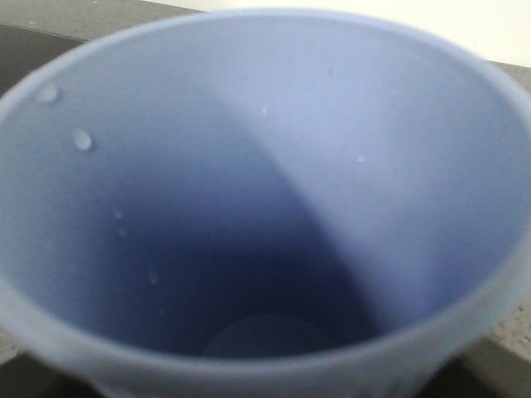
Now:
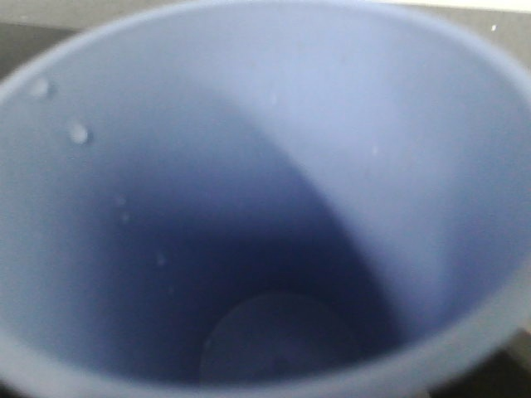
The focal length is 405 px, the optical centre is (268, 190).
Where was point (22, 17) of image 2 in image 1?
[30, 22]
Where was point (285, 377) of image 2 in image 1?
out of view
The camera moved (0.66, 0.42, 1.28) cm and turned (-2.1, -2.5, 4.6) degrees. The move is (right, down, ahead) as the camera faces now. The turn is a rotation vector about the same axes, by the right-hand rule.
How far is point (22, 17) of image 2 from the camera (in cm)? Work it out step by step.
In image 1: (30, 22)
Lens distortion: small
Without the rotation = (30, 22) rotated by (2.1, 2.5, -4.6) degrees = (37, 28)
Disparity in x = 37 - 22 = 15 px
Pixels from centre = 37 - 268 = -231 px
Depth = (focal length · move right - pixels from centre · move ahead) / disparity = (405 · 0.66 - (-231) · 1.28) / 15 = (267.3 - (-295.68)) / 15 = 562.98 / 15 = 37.5 cm
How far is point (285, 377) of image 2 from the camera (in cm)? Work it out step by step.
In image 1: out of view, so can't triangulate
Depth ≈ 13.9 cm
